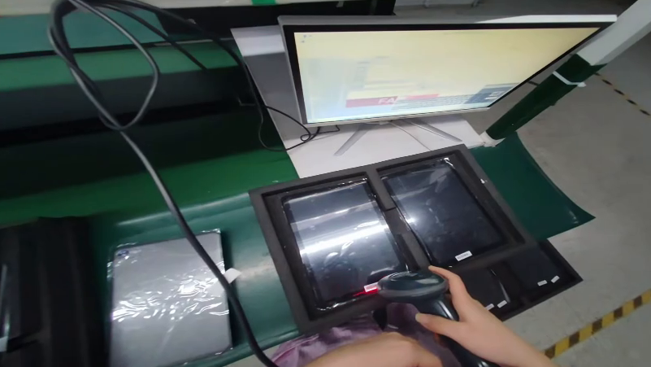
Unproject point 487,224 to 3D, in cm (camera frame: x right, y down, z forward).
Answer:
(30.2, 10.1, 43.7)

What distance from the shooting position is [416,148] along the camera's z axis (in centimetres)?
58.5

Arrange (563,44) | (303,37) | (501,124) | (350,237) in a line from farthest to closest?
(350,237), (501,124), (563,44), (303,37)

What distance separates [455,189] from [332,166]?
0.875ft

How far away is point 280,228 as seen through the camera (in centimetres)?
45.5

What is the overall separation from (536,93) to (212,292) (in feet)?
2.484

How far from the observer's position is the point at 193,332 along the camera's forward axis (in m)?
0.444

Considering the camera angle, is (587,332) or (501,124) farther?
(587,332)

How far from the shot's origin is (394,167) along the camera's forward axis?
48.8 cm

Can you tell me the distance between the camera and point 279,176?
23.04 inches

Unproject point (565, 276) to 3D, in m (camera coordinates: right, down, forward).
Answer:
(0.754, 0.387, 0.689)

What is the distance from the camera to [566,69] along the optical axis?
377 millimetres

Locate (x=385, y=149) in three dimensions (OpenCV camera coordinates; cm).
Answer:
(13.9, -10.3, 58.6)

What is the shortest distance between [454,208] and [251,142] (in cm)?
45.8

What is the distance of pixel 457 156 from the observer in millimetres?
502

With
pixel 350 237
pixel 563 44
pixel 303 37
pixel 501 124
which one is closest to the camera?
pixel 303 37

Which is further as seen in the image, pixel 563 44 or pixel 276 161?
pixel 276 161

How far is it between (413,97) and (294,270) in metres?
0.442

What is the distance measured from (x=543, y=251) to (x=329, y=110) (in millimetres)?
851

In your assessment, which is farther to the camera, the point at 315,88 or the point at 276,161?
the point at 276,161

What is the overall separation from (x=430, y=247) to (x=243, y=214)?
36.9 cm

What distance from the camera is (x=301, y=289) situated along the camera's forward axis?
1.334 ft

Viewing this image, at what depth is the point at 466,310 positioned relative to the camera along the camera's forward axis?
0.256 m
